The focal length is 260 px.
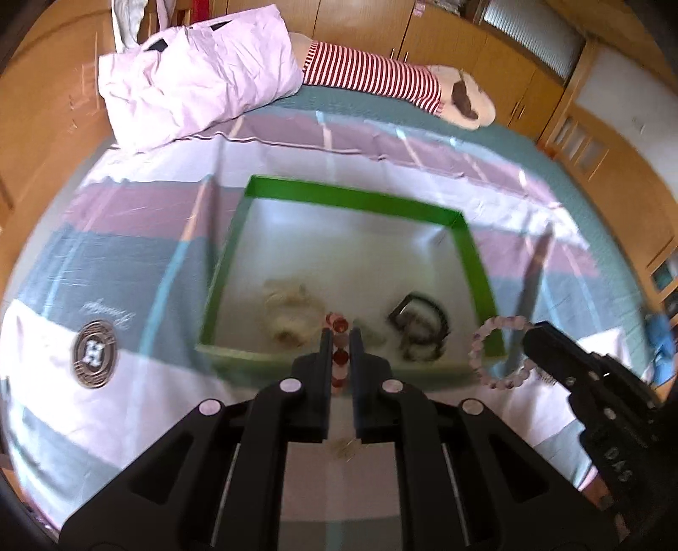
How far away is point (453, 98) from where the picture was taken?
75.6 cm

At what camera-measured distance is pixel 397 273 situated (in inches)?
12.93

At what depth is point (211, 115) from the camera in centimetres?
43.7

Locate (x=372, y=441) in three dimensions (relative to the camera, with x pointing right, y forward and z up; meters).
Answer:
(0.010, 0.066, -0.052)

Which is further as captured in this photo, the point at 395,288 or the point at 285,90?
the point at 285,90

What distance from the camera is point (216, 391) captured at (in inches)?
8.11

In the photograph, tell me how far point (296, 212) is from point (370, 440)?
294mm

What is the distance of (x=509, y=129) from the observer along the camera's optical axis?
1.099 metres

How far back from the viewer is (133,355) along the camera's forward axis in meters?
0.199

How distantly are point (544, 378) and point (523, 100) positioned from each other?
1498mm

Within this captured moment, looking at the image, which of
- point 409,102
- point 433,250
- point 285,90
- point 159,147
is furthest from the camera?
point 409,102

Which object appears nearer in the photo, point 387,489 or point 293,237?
point 387,489

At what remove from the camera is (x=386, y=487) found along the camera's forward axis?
0.180m

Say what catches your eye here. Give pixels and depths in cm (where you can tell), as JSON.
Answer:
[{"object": "striped plush toy", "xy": [382, 81], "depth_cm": 75.3}, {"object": "cream bracelet", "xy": [288, 314]}, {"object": "pink pillow", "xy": [195, 85], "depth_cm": 38.2}, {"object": "green box", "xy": [356, 198], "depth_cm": 30.7}]

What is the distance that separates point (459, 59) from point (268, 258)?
4.230 feet

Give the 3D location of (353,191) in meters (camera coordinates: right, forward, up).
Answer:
(0.018, 0.298, 0.092)

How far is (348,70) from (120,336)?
37.88 inches

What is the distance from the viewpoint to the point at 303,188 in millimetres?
295
